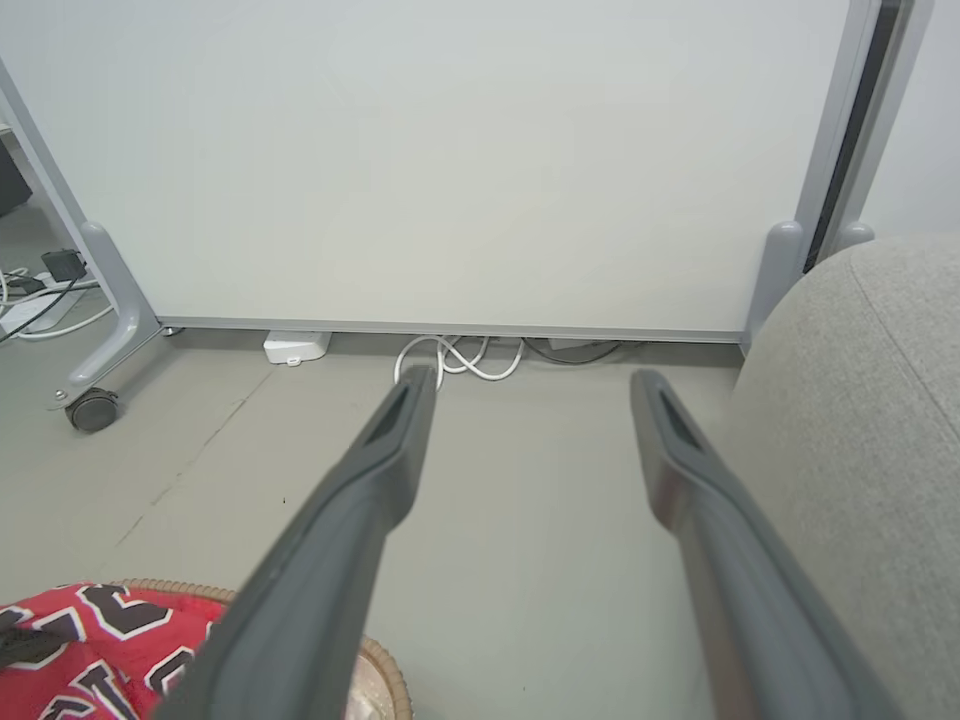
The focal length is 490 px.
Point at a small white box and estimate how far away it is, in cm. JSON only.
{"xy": [294, 348], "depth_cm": 79.4}
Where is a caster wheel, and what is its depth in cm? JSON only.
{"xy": [94, 411], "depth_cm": 68.5}
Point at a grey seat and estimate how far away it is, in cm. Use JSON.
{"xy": [952, 443], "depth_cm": 19.3}
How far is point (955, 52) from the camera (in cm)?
45.3
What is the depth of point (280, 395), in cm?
73.8
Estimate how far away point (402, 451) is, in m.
0.081
